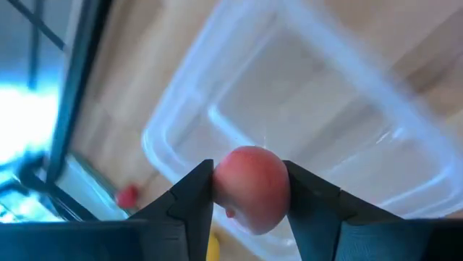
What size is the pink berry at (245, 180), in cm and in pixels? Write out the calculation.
Actual span: about 3.2 cm
Edges: (222, 160), (285, 216)
Span in the image = sqrt((285 - 222)^2 + (216 - 160)^2) = 84 px
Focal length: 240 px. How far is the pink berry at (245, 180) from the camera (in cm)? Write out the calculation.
Distance from the camera = focal length * actual span / span in the image = 240 * 3.2 / 84 = 9.1 cm
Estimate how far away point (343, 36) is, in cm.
16.8
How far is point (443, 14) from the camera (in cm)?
14.2
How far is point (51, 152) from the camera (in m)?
0.399
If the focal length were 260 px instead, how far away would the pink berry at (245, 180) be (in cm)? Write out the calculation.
Distance from the camera = focal length * actual span / span in the image = 260 * 3.2 / 84 = 9.9 cm
